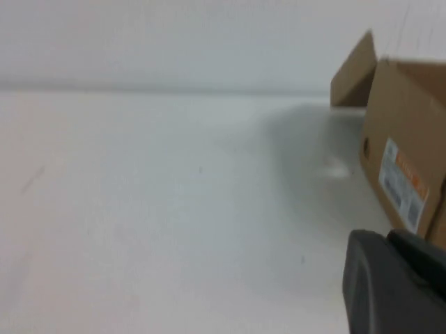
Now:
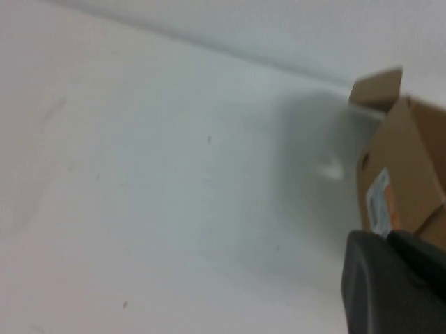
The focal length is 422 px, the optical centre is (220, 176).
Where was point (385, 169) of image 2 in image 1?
[389, 140]
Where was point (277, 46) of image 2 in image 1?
[244, 77]
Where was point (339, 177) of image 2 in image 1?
[343, 175]
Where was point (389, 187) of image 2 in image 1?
[400, 155]
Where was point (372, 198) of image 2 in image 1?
[386, 177]
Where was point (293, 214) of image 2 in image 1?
[306, 214]
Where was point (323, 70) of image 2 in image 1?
[296, 90]
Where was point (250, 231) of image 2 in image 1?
[265, 238]
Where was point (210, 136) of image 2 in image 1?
[198, 164]
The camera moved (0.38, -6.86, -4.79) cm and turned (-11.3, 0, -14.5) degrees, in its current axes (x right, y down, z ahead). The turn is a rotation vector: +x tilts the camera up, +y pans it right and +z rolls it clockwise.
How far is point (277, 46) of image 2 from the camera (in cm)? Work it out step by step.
Match in image 1: (244, 77)
Lens distortion: small
With the camera's turn undone = (244, 77) rotated by (11.3, 0, 14.5) degrees = (282, -5)
Parallax in y = -5 − 46 = -51 px
Pixels from centre = -5 − 176 = -181 px
Depth = (focal length × move down − pixels from centre × move ahead) ÷ parallax = (422 × (-6.86) − (-181) × (-4.79)) ÷ (-51) = (-2894.92 − 866.99) ÷ (-51) = -3761.91 ÷ (-51) = 73.8 cm
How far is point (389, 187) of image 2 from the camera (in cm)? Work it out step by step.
Match in image 1: (400, 155)
Lens distortion: small
With the camera's turn undone = (400, 155) rotated by (11.3, 0, 14.5) degrees = (414, 118)
Parallax in y = 118 − 187 = -69 px
Pixels from centre = 118 − 176 = -58 px
Depth = (focal length × move down − pixels from centre × move ahead) ÷ parallax = (422 × (-6.86) − (-58) × (-4.79)) ÷ (-69) = (-2894.92 − 277.82) ÷ (-69) = -3172.74 ÷ (-69) = 46.0 cm
